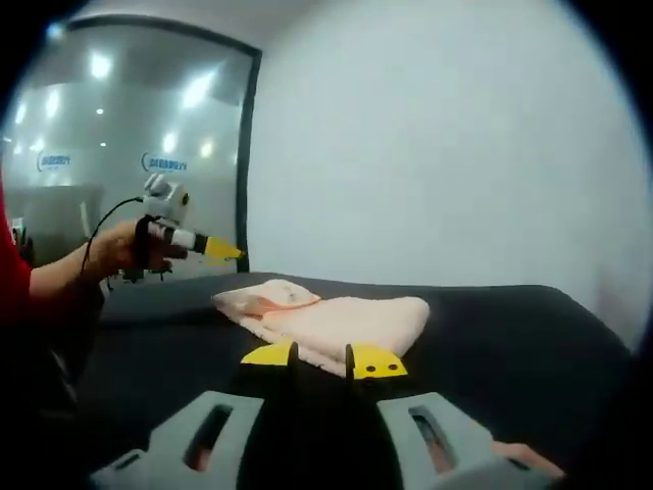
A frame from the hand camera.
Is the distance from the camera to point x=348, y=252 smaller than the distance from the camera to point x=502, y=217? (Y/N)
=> N
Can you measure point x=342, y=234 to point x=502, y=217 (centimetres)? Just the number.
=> 50.3
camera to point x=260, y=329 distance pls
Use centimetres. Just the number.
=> 26.0
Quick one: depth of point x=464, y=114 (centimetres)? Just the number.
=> 43.1
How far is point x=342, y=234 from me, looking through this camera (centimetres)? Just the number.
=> 72.2
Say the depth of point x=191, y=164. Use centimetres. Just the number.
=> 87.0
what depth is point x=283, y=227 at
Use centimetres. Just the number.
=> 91.1
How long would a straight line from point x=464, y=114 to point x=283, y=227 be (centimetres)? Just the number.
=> 80.2
